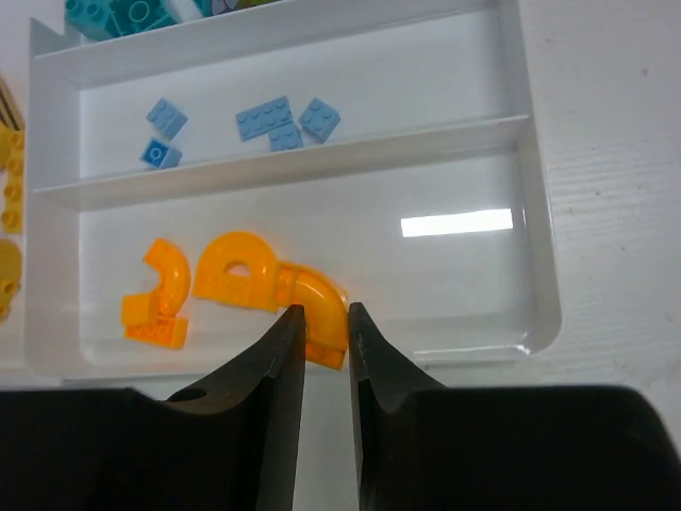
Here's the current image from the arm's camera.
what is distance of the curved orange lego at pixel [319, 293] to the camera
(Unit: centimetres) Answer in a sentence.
The depth of the curved orange lego at pixel [319, 293] is 15.3 cm.
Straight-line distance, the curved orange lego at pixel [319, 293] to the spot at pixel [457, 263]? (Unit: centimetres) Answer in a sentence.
Taking depth into account, the curved orange lego at pixel [319, 293] and the spot at pixel [457, 263] are 8.9 cm apart.
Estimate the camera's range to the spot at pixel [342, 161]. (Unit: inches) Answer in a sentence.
The camera sees the spot at pixel [342, 161] at a depth of 8.6 in.
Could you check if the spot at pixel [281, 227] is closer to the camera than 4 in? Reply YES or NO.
NO
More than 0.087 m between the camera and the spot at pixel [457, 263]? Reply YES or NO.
YES
